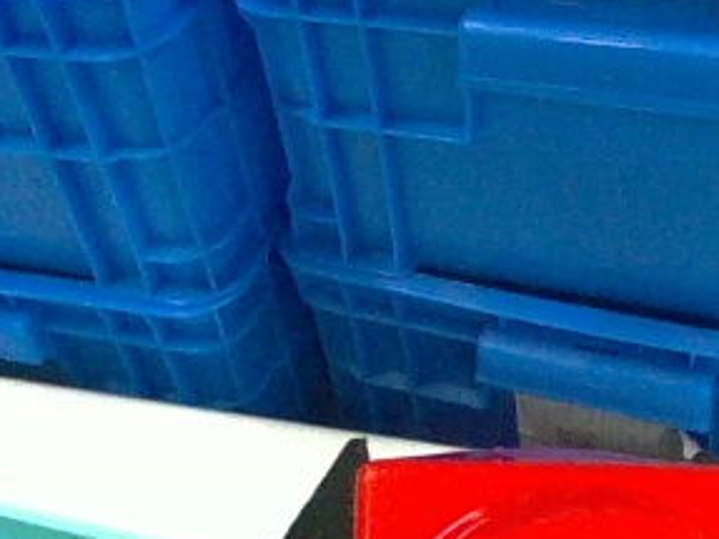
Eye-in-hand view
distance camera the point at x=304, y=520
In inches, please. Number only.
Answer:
3.2
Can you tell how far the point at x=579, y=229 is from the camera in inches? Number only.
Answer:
15.8
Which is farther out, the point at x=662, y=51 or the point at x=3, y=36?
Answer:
point at x=3, y=36
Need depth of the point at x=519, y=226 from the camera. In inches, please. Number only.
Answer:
16.2
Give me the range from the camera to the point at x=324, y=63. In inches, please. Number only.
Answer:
15.5
